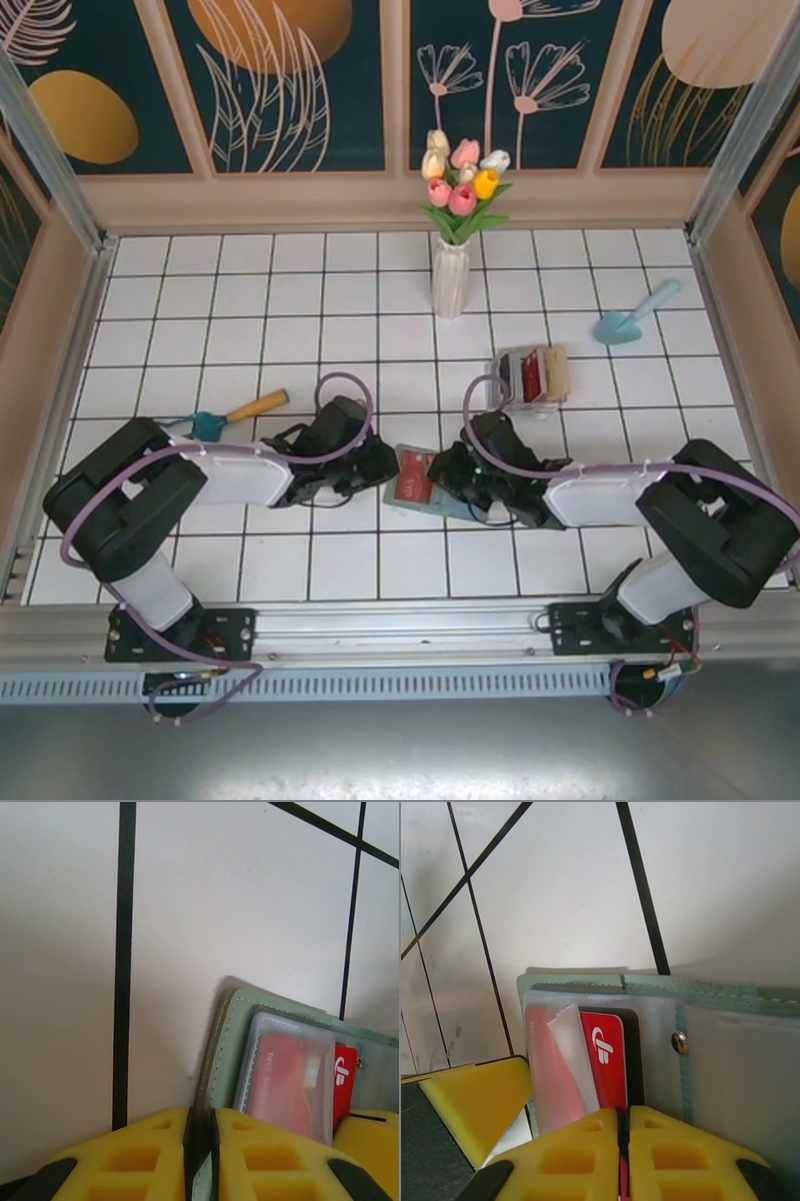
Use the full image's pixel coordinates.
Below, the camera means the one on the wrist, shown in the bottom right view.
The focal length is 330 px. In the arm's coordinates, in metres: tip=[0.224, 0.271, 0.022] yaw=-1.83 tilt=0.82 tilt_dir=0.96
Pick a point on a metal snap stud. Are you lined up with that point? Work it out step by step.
Metal snap stud: pixel (681, 1043)
Going straight down, the gripper lands at: (650, 1110)
Offset right in the picture ≈ 0.013 m
Offset up in the picture ≈ 0.026 m
Picture right, in the arm's axes = (cos(yaw), sin(yaw)) = (cos(-1.83), sin(-1.83)) = (-0.256, -0.967)
Picture up, in the arm's axes = (-sin(yaw), cos(yaw)) = (0.967, -0.256)
Move = offset right * picture right + offset up * picture up = 0.013 * (-0.256, -0.967) + 0.026 * (0.967, -0.256) = (0.022, -0.019) m
New position = tip + move = (0.224, 0.271) + (0.022, -0.019) = (0.246, 0.252) m
Length of the move = sqrt(0.022^2 + (-0.019)^2) = 0.029 m
Lined up (within 0.02 m)? 0.029 >= 0.02, so no
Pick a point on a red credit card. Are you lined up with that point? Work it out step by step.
Red credit card: pixel (605, 1051)
Going straight down, the gripper lands at: (650, 1110)
Offset right in the picture ≈ -0.008 m
Offset up in the picture ≈ 0.021 m
Picture right, in the arm's axes = (cos(yaw), sin(yaw)) = (cos(-1.83), sin(-1.83)) = (-0.256, -0.967)
Picture up, in the arm's axes = (-sin(yaw), cos(yaw)) = (0.967, -0.256)
Move = offset right * picture right + offset up * picture up = -0.008 * (-0.256, -0.967) + 0.021 * (0.967, -0.256) = (0.022, 0.002) m
New position = tip + move = (0.224, 0.271) + (0.022, 0.002) = (0.246, 0.273) m
Length of the move = sqrt(0.022^2 + 0.002^2) = 0.022 m
Lined up (within 0.02 m)? 0.022 >= 0.02, so no
